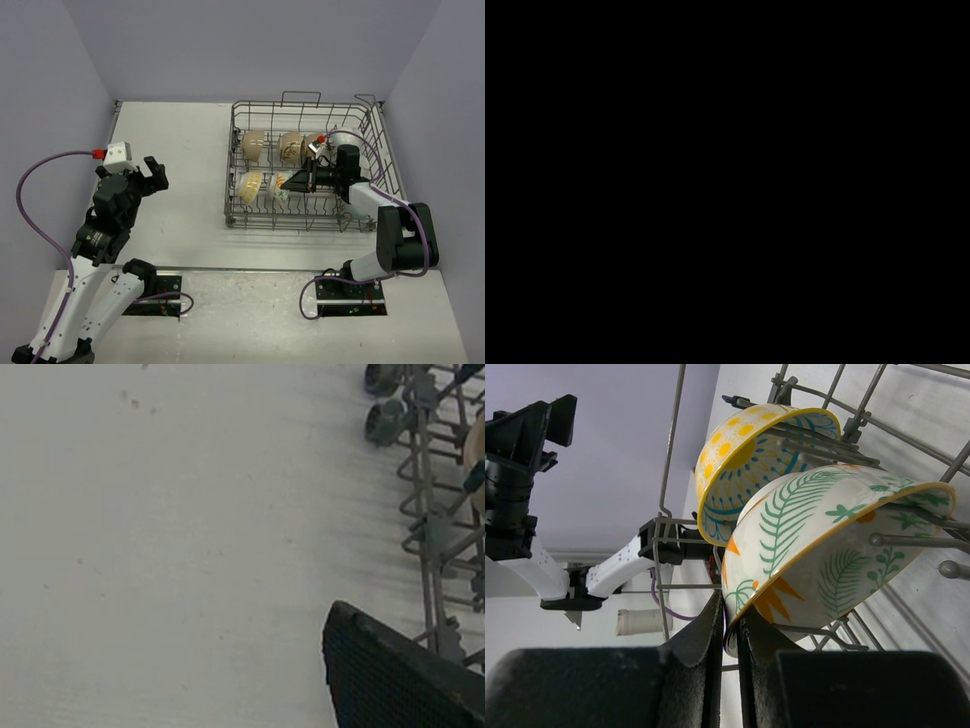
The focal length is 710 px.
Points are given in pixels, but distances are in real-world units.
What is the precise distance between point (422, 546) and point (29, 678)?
0.884 feet

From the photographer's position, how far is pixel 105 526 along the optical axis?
0.46 meters

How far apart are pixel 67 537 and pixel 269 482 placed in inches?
6.01

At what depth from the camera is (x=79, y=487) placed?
1.512ft

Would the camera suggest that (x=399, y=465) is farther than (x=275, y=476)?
Yes

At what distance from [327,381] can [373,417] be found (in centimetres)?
4.8

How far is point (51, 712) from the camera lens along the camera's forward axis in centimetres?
39.5

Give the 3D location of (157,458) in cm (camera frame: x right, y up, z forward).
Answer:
(-6.0, 6.1, 49.0)

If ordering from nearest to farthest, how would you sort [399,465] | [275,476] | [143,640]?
1. [143,640]
2. [275,476]
3. [399,465]

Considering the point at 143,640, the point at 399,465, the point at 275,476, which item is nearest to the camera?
the point at 143,640

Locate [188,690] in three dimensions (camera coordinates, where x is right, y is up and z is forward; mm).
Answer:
(-34, -88, 427)

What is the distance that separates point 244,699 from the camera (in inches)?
17.16

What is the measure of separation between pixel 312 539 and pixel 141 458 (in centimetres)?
13.2

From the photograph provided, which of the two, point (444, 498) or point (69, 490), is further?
point (444, 498)

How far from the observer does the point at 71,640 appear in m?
0.42

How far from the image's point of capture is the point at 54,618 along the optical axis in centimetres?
41.8

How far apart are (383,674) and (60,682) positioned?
319 mm

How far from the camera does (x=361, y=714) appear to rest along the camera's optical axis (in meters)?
0.13

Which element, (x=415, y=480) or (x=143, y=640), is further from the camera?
(x=415, y=480)

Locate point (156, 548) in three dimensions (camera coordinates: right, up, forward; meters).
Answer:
(-0.058, -0.002, 0.460)

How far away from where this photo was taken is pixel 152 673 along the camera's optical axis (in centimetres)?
42.5

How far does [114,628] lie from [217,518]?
0.355 ft

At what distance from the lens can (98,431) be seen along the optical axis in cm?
48.3
